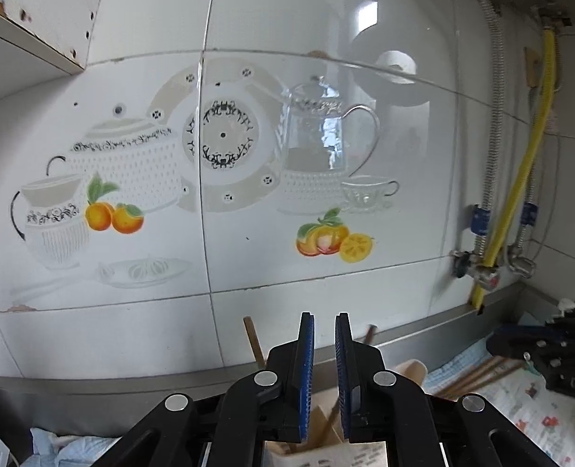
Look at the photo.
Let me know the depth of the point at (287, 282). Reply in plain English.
The point at (287, 282) has a depth from the camera of 33.0 centimetres.
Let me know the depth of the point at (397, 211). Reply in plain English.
The point at (397, 211) has a depth from the camera of 34.8 centimetres.
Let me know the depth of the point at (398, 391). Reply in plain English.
The point at (398, 391) has a depth from the camera of 6.6 centimetres.
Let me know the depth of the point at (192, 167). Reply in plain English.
The point at (192, 167) has a depth from the camera of 26.4 centimetres.
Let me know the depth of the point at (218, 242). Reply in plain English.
The point at (218, 242) has a depth from the camera of 29.3 centimetres.
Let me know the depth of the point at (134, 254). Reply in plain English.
The point at (134, 254) has a depth from the camera of 26.8 centimetres.
